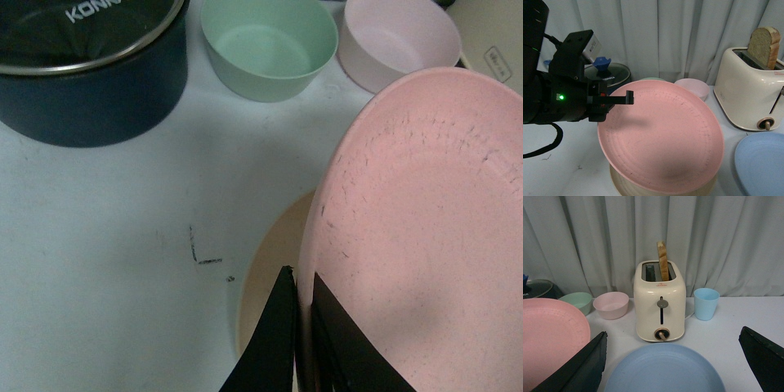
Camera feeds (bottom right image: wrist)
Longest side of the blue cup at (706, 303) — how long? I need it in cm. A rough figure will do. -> 10
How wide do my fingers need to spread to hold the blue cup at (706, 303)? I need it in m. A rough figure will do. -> 0.06
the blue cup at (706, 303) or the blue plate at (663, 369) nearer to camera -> blue plate
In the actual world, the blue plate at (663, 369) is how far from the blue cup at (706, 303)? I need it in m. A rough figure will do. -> 0.21
